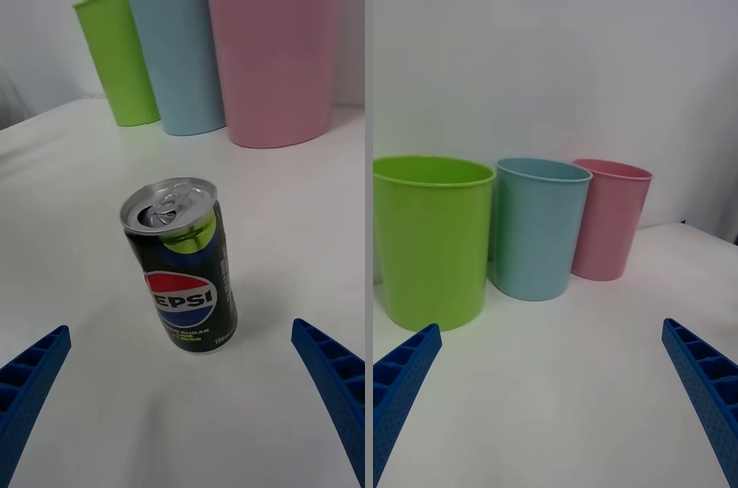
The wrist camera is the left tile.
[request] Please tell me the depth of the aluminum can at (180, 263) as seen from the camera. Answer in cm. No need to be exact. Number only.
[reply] 15
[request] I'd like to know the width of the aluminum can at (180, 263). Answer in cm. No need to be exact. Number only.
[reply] 5
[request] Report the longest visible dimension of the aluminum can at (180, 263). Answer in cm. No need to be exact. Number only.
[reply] 11
